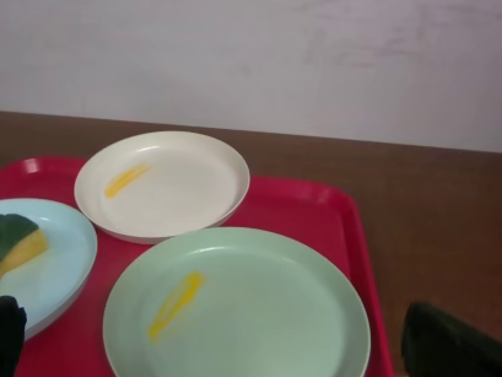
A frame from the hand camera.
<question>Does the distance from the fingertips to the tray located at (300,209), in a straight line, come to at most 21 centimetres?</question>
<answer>no</answer>
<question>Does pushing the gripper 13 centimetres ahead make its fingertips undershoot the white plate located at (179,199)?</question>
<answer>yes</answer>
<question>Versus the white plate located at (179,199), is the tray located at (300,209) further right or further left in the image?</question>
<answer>right</answer>
